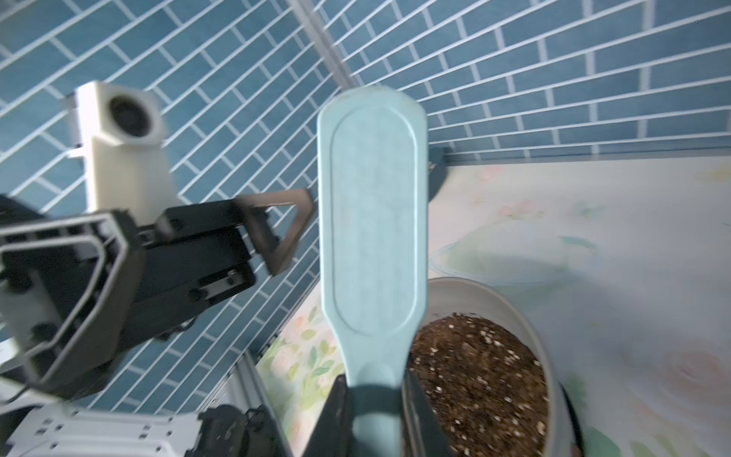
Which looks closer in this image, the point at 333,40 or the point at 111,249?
the point at 111,249

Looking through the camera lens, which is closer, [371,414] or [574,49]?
[371,414]

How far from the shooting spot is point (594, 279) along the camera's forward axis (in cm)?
36.3

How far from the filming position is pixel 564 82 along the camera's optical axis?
461mm

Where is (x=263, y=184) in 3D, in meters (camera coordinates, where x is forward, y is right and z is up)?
(0.674, -0.275, 0.128)

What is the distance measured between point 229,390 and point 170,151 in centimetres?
55.0

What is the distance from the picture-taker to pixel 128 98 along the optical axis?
0.491 ft

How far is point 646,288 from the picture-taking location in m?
0.325

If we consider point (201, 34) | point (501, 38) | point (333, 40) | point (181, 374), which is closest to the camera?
point (501, 38)

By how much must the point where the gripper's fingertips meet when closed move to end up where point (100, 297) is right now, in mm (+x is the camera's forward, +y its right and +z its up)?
(1, -101, 29)

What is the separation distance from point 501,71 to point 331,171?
575 millimetres

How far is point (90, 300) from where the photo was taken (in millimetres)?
100

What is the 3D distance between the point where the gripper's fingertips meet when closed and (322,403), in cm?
46.4

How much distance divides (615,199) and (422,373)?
0.413 m

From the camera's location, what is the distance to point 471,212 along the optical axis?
57.4 cm

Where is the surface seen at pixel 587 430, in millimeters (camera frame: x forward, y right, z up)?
(278, 239, -197)

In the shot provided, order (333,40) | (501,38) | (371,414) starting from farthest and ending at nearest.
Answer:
(333,40)
(501,38)
(371,414)

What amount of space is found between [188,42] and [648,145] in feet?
2.945

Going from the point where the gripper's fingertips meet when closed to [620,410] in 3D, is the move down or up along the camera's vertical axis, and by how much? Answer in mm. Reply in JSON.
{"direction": "down", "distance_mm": 124}

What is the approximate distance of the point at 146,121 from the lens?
0.157 meters

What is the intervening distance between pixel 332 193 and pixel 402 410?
6.8cm

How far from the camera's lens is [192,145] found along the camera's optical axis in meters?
0.570

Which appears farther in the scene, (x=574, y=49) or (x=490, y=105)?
(x=490, y=105)

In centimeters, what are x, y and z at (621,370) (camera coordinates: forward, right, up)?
(29.3, 29.0, -14.3)

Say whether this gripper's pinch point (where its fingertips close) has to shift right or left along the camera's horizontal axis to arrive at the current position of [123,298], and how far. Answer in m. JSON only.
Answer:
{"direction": "left", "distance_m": 0.096}

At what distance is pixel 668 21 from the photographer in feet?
1.105

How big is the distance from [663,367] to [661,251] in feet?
0.491
